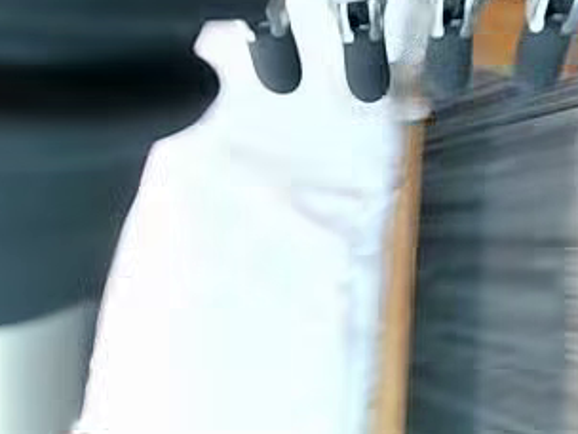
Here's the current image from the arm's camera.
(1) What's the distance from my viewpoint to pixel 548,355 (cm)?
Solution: about 81.3 centimeters
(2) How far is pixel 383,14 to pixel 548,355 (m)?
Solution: about 0.789 meters
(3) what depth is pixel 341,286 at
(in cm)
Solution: about 64.1 centimeters
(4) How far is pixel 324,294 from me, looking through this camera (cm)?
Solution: about 63.4 centimeters
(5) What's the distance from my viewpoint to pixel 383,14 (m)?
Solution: about 0.146 meters
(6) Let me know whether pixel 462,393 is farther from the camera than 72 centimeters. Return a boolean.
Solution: true
